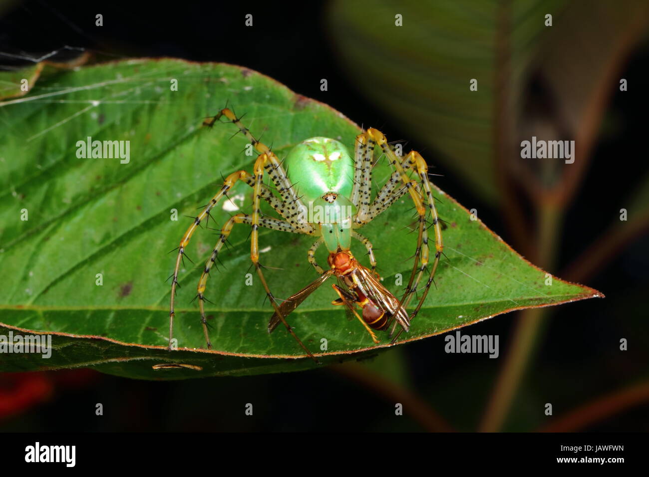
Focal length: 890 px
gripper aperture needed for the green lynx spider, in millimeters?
39
